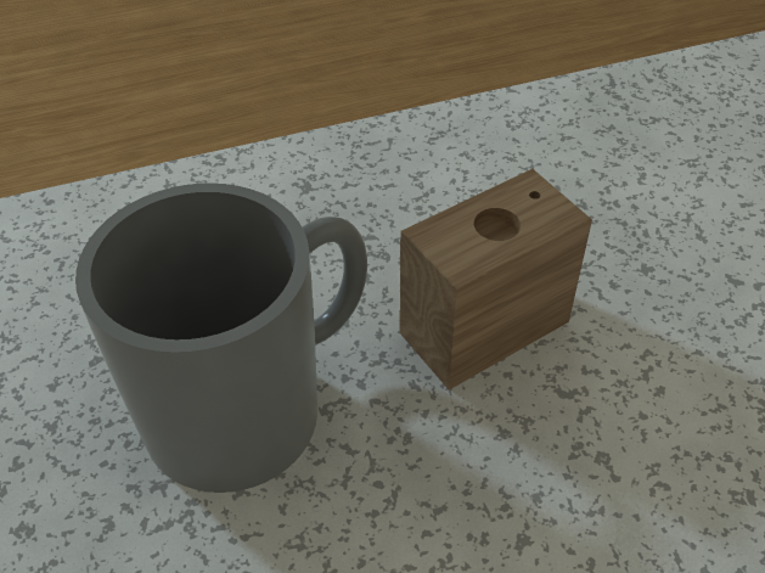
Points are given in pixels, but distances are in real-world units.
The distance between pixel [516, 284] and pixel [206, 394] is 5.3 inches.
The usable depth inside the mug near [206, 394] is 3.5 inches.
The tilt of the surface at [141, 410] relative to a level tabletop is 88°.
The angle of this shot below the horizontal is 48°.
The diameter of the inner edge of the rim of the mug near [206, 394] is 2.7 inches.
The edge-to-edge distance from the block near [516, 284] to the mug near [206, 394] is 0.6 inches.
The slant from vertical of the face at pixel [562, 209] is 90°.
